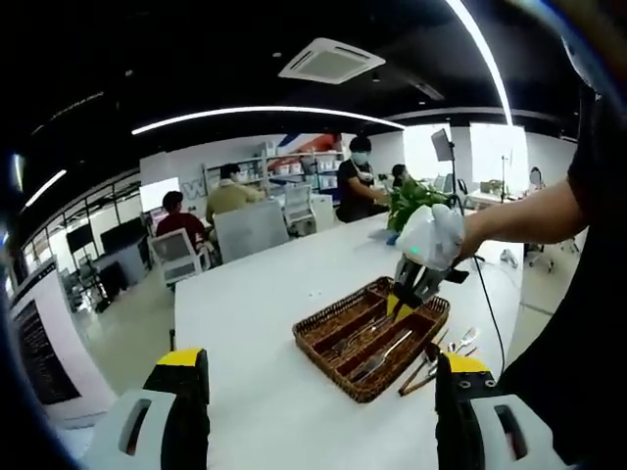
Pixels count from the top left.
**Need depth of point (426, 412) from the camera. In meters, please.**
0.254 m.

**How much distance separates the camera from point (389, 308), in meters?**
0.322 m.

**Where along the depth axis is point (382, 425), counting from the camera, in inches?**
10.0 in.

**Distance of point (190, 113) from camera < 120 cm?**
No.

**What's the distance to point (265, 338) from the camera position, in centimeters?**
49.9 cm.

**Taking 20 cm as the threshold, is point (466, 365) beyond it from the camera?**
No.

